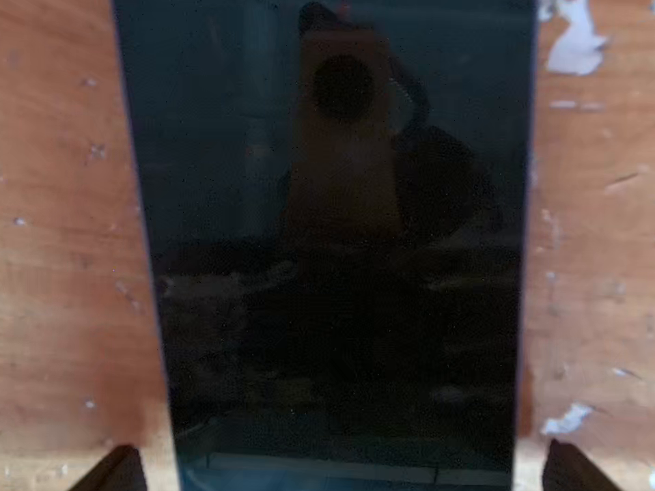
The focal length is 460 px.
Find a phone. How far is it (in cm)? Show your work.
Location: (291, 286)
Edge pixels: (142, 208), (526, 208)
Size in the image = 526 − 142 = 384 px
Physical size ≈ 7.3 cm
Depth = focal length × physical size / size in the image = 460 × 7.3 / 384 = 8.7 cm
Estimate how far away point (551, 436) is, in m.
0.10
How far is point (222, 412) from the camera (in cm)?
9.5
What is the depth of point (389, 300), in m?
0.09
